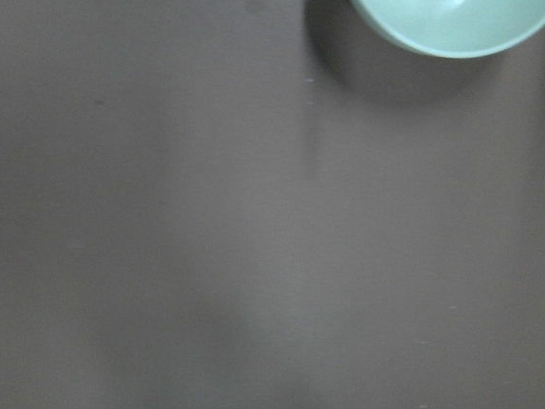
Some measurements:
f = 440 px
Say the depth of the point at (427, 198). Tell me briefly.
The camera is 30.1cm from the point at (427, 198).
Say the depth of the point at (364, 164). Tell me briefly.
The camera is 29.3cm from the point at (364, 164).
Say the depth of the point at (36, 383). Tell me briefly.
The camera is 30.0cm from the point at (36, 383).
